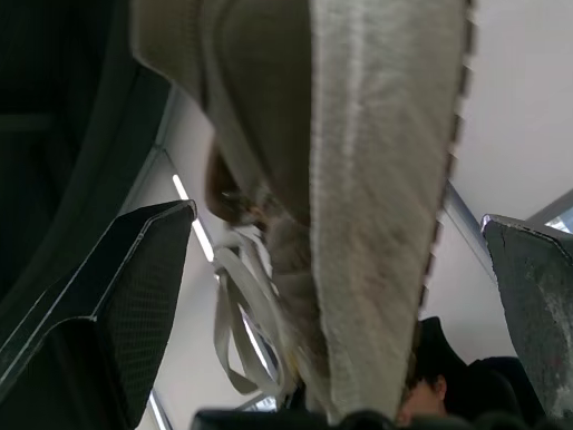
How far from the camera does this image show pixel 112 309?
69 millimetres

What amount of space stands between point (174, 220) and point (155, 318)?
2.2cm

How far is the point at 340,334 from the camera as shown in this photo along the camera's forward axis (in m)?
0.083

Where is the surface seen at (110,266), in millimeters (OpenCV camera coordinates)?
(-29, 9, 74)

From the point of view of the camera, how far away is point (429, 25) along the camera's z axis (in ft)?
0.221

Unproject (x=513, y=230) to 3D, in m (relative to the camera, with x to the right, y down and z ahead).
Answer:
(0.049, 0.003, 0.092)

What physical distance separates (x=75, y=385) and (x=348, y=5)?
73 mm

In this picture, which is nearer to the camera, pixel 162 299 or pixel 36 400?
pixel 36 400

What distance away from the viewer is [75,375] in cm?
6.7

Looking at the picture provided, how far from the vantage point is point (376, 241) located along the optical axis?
0.083m

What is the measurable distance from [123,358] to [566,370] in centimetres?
7.4

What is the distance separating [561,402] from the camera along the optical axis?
7.2 centimetres

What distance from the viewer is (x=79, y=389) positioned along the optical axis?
0.220ft

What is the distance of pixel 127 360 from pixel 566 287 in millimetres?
75

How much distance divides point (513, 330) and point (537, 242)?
2.1 cm

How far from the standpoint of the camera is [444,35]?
68 mm

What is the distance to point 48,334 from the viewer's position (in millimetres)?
63

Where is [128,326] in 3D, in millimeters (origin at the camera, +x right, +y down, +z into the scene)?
(-26, 18, 73)

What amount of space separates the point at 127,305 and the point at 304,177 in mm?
40
